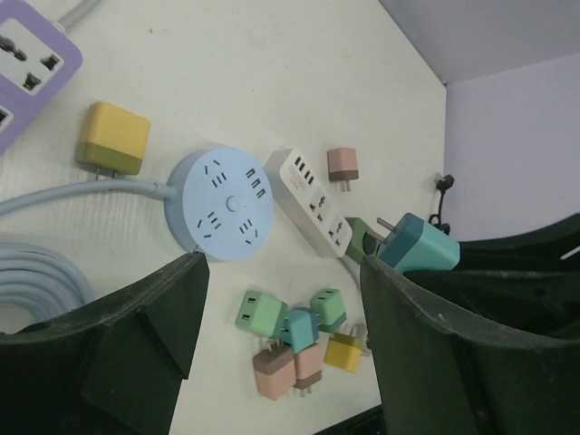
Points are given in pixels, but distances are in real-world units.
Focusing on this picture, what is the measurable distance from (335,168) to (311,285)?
0.530 feet

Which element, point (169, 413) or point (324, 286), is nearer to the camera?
point (169, 413)

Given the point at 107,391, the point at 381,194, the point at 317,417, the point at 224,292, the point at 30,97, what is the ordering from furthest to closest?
1. the point at 381,194
2. the point at 317,417
3. the point at 224,292
4. the point at 30,97
5. the point at 107,391

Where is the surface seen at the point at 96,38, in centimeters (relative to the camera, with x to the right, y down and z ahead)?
(-15.3, -14.2, 27.2)

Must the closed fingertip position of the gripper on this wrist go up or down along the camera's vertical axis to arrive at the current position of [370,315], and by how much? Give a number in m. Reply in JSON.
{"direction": "down", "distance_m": 0.018}

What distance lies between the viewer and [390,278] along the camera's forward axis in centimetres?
11.0

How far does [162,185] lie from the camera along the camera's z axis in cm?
29.4

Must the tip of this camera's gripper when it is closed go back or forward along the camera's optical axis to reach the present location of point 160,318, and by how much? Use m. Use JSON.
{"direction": "back", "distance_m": 0.052}

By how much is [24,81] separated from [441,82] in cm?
90.7

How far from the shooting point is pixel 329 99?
50.4 cm

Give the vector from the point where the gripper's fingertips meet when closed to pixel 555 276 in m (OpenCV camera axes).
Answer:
(0.164, 0.018, 0.064)

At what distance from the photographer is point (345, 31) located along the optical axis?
54.2 cm

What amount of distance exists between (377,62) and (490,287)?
505 mm

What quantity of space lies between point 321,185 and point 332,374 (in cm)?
26.8

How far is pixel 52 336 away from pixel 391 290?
0.08 m

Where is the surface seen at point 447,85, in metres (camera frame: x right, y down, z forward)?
(0.399, -0.352, 0.916)

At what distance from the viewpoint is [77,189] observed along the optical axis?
0.26 meters

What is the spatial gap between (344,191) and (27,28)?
14.90 inches

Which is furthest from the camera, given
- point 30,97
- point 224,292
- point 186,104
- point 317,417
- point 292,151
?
point 317,417

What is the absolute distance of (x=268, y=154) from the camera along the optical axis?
16.19 inches

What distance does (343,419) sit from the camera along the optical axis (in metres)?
0.52

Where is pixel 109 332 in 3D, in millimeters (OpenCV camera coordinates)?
(-38, 23, 72)

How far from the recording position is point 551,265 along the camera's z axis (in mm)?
239

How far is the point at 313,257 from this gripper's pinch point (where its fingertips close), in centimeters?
32.2

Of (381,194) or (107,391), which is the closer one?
(107,391)

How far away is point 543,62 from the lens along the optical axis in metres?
0.78

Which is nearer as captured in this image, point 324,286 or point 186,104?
point 186,104
